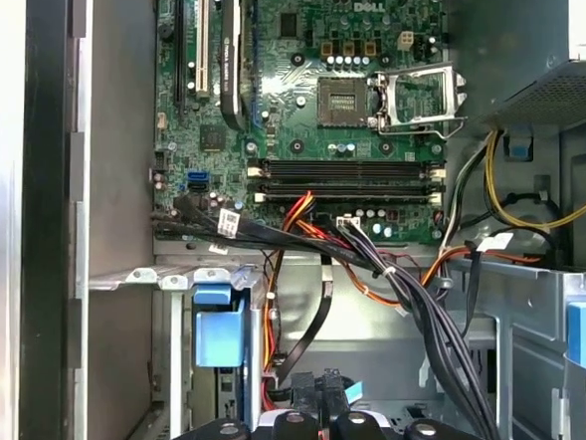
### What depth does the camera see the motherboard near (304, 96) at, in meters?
0.335 meters

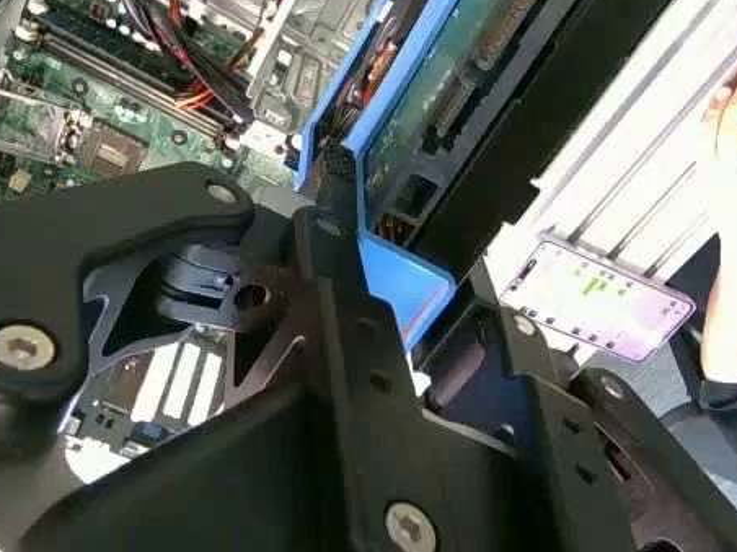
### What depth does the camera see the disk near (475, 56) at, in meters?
0.122 meters

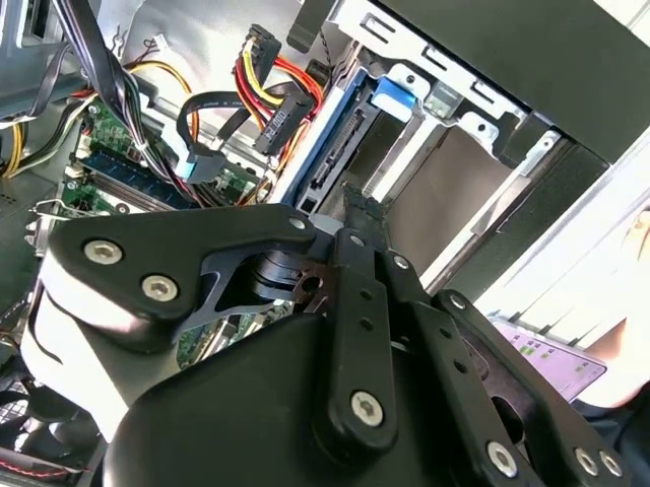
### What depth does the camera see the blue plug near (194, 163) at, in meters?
0.148 meters

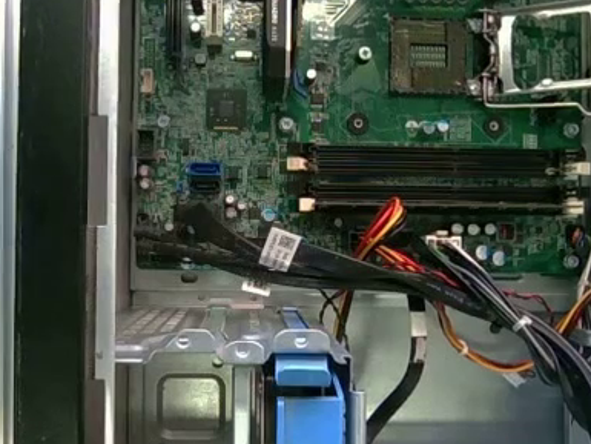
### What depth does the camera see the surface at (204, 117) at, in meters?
0.326 meters

